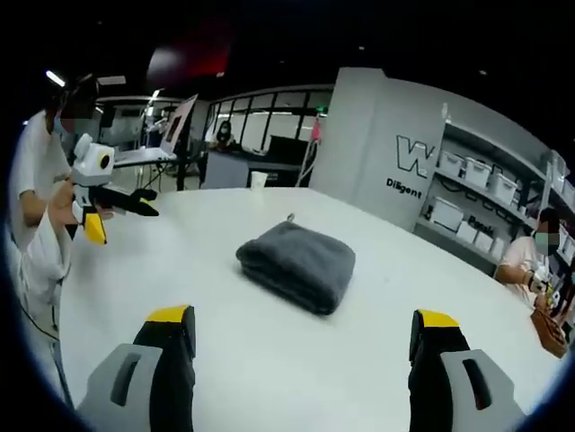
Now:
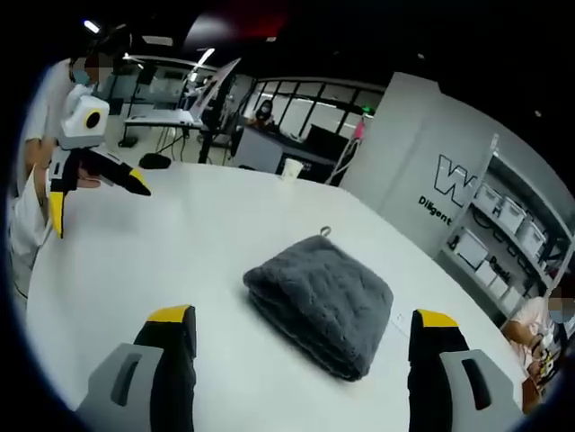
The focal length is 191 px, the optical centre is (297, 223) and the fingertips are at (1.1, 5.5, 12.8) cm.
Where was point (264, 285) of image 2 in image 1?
[250, 254]
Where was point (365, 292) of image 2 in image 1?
[328, 251]
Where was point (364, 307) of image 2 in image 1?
[328, 260]
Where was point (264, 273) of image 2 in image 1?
[248, 246]
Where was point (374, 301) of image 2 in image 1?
[336, 255]
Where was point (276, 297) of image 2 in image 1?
[260, 260]
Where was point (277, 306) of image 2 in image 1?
[262, 266]
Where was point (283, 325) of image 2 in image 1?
[269, 279]
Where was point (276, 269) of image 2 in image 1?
[257, 242]
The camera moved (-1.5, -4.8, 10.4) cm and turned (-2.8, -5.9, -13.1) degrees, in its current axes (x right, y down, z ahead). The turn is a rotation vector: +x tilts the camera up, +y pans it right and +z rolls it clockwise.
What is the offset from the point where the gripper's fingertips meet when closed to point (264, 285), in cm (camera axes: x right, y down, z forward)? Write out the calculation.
Same point in image 1: (250, 254)
Lens distortion: small
With the camera's turn undone = (250, 254) rotated by (2.8, 5.9, 13.1) degrees = (266, 235)
Parallax in y = 235 - 285 = -50 px
Pixels from centre = 235 - 223 = 12 px
Depth = (focal length * move down - pixels from centre * move ahead) / parallax = (191 * (-4.8) - 12 * 10.4) / (-50) = (-916.8 - 124.8) / (-50) = -1041.6 / (-50) = 20.8 cm
Right of the camera ~ -3.7 cm
Down from the camera ~ 7.1 cm
From the fingertips = (right, down, depth) - fingertips = (-3.7, 7.1, 20.8) - (1.1, 5.5, 12.8) = (-4.8, 1.6, 8.0) cm
Would closing now pinch that exact spot? no
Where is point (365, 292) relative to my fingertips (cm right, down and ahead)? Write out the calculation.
Same point in image 1: (328, 251)
Lens distortion: too large to triangulate
Depth by eye ~ 24.8 cm
Right of the camera ~ 9.7 cm
Down from the camera ~ 9.7 cm
From the fingertips = (right, down, depth) - fingertips = (9.7, 9.7, 24.8) - (1.1, 5.5, 12.8) = (8.6, 4.2, 12.0) cm
Would closing now pinch that exact spot? no
